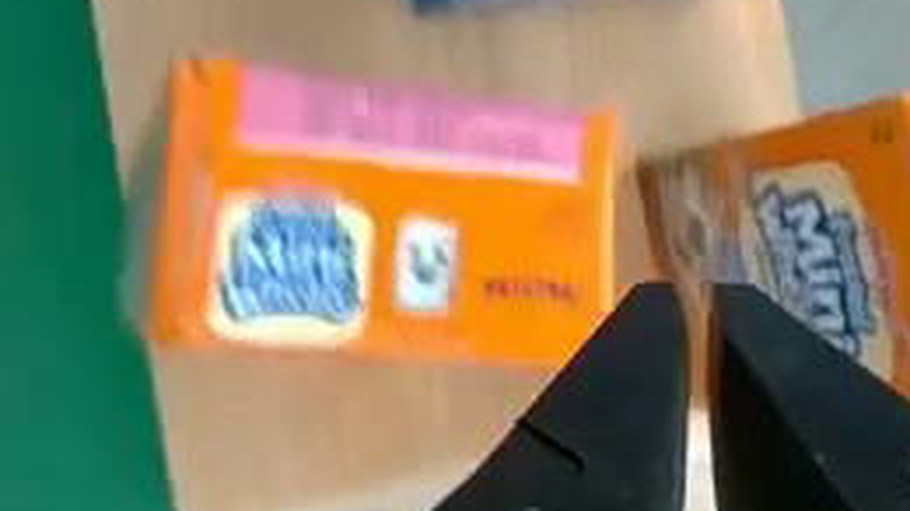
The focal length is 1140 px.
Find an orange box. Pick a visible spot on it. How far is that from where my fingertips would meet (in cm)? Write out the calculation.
Where the fingertips would meet: at (725, 351), depth ≈ 10.9 cm
Orange box: at (379, 222), depth ≈ 17.3 cm
Forward = object depth - fingertip depth = 17.3 - 10.9 = 6.4 cm
Right of the fingertips ≈ -4.6 cm
Down from the fingertips ≈ -0.9 cm
Distance = sqrt(forward^2 + right^2 + down^2) = sqrt(6.4^2 + (-4.6)^2 + (-0.9)^2) = 7.9 cm
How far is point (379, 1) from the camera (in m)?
0.304
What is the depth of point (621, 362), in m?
0.086
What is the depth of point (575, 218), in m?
0.188
